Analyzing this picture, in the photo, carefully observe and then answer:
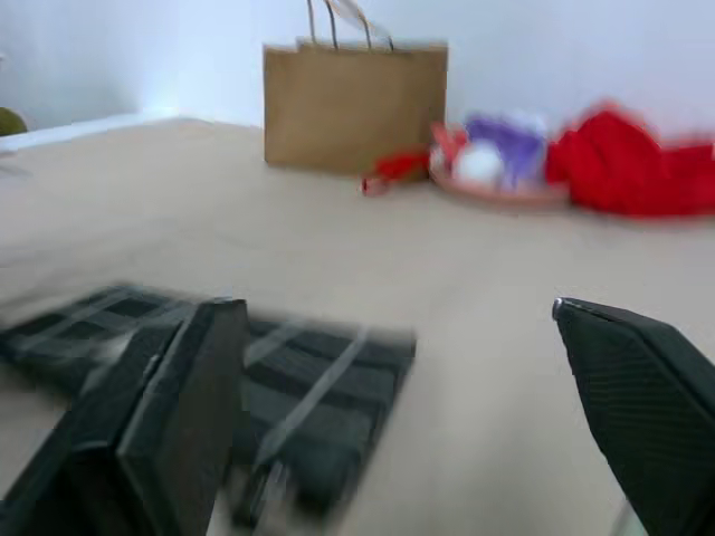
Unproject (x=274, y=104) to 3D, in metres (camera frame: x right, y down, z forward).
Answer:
(-0.102, -0.216, 0.592)

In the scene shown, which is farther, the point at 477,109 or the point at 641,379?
the point at 477,109

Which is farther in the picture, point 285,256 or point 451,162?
point 451,162

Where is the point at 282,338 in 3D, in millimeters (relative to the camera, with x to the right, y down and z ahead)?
(-38, 41, 245)

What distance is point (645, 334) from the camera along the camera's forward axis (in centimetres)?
7.2

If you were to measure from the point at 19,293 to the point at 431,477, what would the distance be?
0.30 metres

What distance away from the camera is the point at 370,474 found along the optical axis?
0.19 m

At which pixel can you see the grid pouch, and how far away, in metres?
[280, 381], 0.212 metres

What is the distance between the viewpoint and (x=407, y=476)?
18.5 cm

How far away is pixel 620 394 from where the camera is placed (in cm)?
7.7

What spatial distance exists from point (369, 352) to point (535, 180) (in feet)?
1.25

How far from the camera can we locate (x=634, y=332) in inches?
2.91

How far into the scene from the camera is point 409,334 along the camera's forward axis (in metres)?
0.27

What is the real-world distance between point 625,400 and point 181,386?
0.237ft

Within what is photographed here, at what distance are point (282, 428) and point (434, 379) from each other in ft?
0.29

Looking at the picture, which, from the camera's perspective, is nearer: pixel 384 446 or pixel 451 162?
pixel 384 446

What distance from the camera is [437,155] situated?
1.794 ft

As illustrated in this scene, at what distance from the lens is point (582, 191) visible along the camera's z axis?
0.47 m
